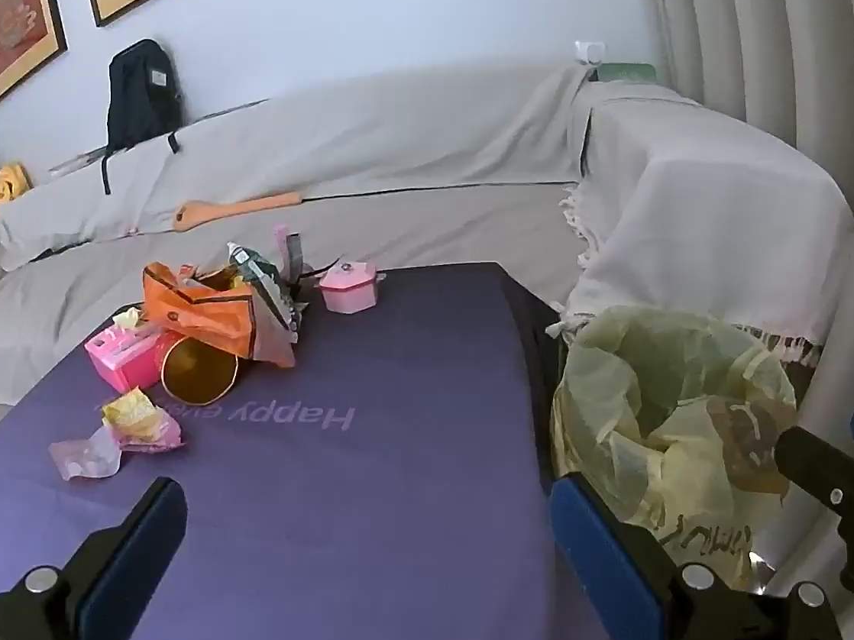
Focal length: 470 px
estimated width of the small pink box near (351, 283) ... 6.4cm
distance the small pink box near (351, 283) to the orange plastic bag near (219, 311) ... 17.1cm
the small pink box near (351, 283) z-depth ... 50.1cm
